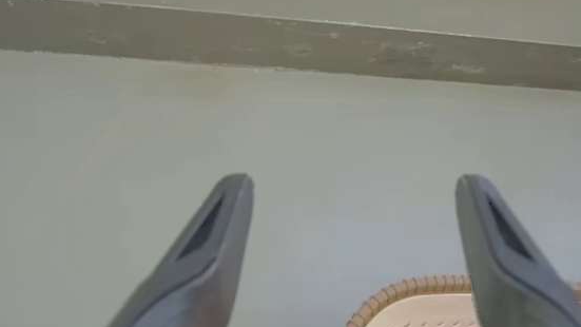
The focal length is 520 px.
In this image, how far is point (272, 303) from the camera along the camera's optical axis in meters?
0.46

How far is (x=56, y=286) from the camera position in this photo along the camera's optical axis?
455mm

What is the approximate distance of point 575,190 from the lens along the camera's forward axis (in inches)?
22.24

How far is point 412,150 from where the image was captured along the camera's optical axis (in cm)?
58.7

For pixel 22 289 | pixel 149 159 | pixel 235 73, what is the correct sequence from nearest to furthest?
pixel 22 289 < pixel 149 159 < pixel 235 73

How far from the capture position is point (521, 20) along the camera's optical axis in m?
0.65

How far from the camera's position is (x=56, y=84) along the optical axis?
609 mm

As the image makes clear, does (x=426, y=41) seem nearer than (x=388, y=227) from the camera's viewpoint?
No

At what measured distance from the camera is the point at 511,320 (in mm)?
79

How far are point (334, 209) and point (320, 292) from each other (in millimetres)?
95

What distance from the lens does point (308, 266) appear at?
0.48 meters

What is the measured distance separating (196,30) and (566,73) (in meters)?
0.48

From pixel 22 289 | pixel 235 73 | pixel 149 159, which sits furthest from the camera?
pixel 235 73

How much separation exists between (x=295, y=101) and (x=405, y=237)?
216 mm

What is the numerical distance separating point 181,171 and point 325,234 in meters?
0.16

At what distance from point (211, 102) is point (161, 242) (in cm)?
18.9

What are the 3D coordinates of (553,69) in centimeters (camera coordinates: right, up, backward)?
(34.6, 12.5, -65.0)

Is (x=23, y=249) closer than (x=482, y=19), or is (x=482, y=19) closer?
(x=23, y=249)

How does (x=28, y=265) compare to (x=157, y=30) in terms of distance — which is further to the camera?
(x=157, y=30)

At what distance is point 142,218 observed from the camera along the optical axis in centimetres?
50.3

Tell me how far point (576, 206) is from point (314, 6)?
38.3 centimetres

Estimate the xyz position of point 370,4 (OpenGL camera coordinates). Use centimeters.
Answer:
(10.0, 20.0, -63.9)

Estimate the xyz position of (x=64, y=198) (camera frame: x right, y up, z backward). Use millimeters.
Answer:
(-216, -34, -512)
